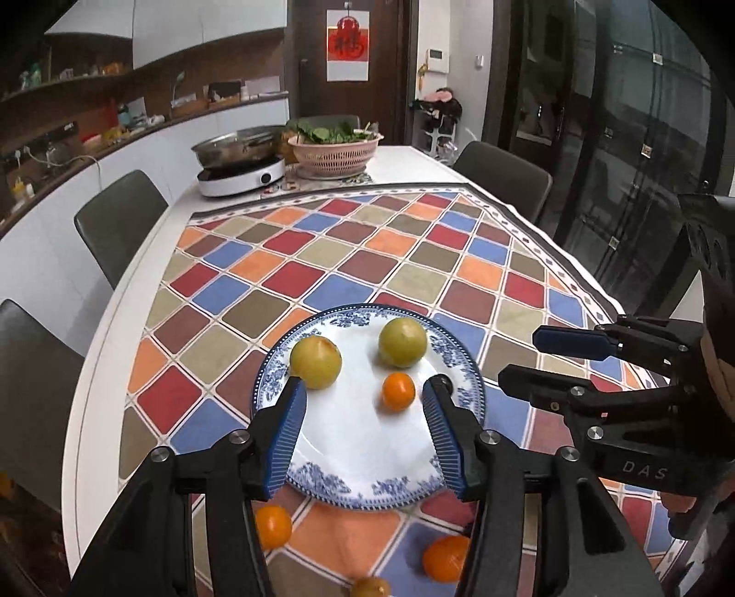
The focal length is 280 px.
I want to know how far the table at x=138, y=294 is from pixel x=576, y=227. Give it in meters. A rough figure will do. About 1.74 m.
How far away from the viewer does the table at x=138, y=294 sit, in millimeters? The depth is 360 mm.
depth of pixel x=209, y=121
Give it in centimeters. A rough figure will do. It's 126 cm away.
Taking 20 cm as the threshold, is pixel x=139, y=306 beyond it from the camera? yes
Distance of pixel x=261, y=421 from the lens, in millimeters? Somewhere near 94 mm.
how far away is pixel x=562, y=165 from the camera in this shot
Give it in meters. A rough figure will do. Looks like 1.12 m.
